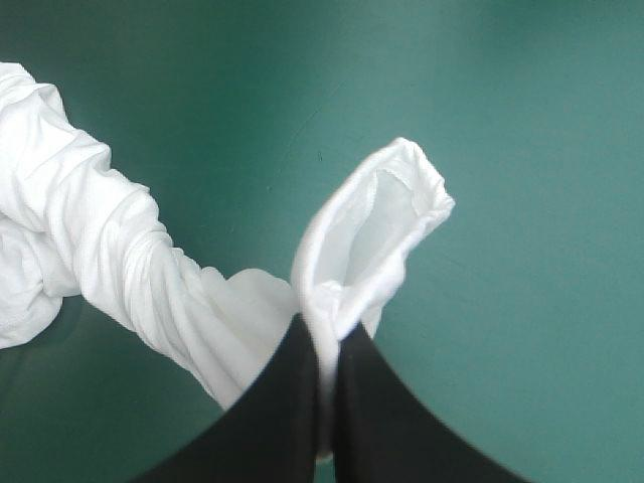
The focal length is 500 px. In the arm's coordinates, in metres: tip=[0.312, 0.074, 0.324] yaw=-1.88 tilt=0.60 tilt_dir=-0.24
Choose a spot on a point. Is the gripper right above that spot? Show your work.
Point: pixel (324, 336)
Spot straight below the gripper: (337, 343)
Error right in the picture ≈ 0.000 m
Error up in the picture ≈ 0.003 m
Picture right, in the arm's axes = (cos(yaw), sin(yaw)) = (cos(-1.88), sin(-1.88)) = (-0.304, -0.953)
Picture up, in the arm's axes = (-sin(yaw), cos(yaw)) = (0.953, -0.304)
Move = error right × picture right + error up × picture up = 0.000 × (-0.304, -0.953) + 0.003 × (0.953, -0.304) = (0.003, -0.001) m
Target = tip + move = (0.312, 0.074) + (0.003, -0.001) = (0.315, 0.073) m
Length of the move = √(0.003² + (-0.001)²) = 0.003 m
Lined up (within 0.02 m)? 0.003 < 0.02, so yes
